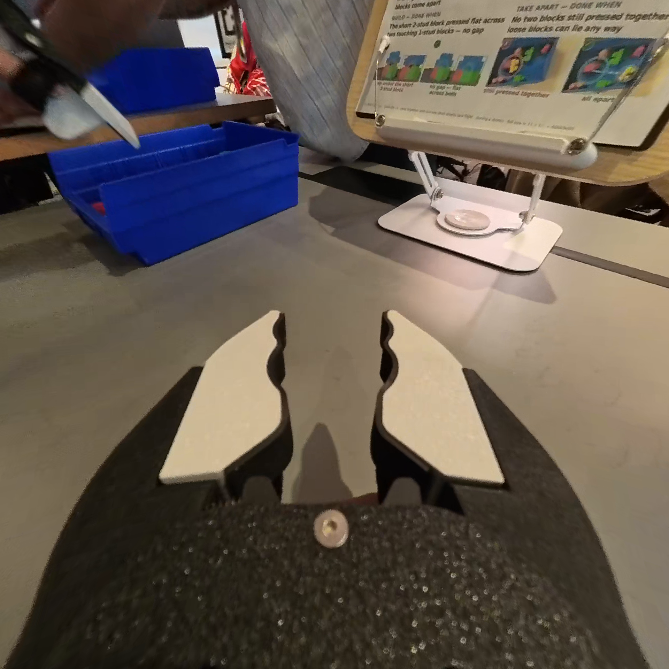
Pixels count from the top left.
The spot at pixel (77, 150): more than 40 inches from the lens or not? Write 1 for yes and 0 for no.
0
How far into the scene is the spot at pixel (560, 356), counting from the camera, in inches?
approximately 9.6 inches
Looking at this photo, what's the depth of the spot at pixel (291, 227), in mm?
approximately 434 millimeters
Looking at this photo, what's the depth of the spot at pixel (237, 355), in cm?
approximately 9.6 centimeters
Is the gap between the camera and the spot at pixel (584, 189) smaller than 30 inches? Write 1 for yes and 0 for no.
0
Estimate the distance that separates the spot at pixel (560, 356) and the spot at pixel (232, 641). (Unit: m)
approximately 0.295 meters
